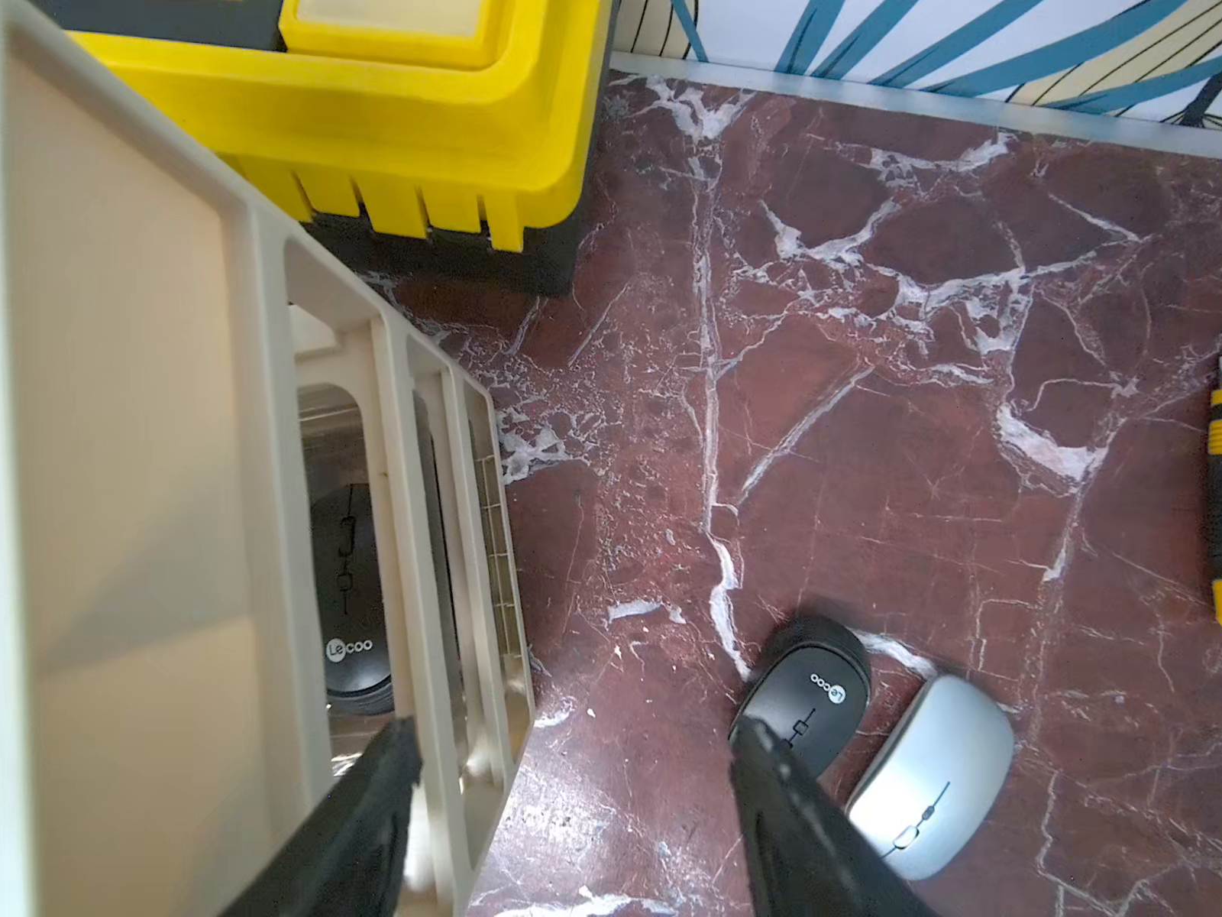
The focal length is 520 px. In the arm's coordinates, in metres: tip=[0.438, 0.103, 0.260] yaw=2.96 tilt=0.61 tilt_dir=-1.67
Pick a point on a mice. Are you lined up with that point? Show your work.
Mice: pixel (932, 781)
Going straight down, the gripper lands at: (594, 592)
Gap right in the image: about 0.194 m
Gap up in the image: about -0.093 m
Image right, in the arm's axes = (cos(yaw), sin(yaw)) = (cos(2.96), sin(2.96)) = (-0.984, 0.181)
Image up, in the arm's axes = (-sin(yaw), cos(yaw)) = (-0.181, -0.984)
Move = gap right * image right + gap up * image up = 0.194 * (-0.984, 0.181) + (-0.093) * (-0.181, -0.984) = (-0.174, 0.127) m
Goal = tip + move = (0.438, 0.103) + (-0.174, 0.127) = (0.264, 0.230) m
Distance to move = sqrt((-0.174)^2 + 0.127^2) = 0.215 m
Lined up (within 0.02 m)? 0.215 >= 0.02, so no
